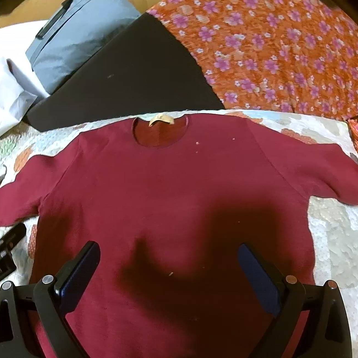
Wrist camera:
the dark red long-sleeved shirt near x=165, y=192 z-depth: 7.7 inches
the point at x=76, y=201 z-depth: 8.0 inches
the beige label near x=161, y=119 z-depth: 11.6 inches
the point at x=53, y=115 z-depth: 15.7 inches
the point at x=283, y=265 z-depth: 5.0 inches
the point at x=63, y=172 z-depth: 9.4 inches
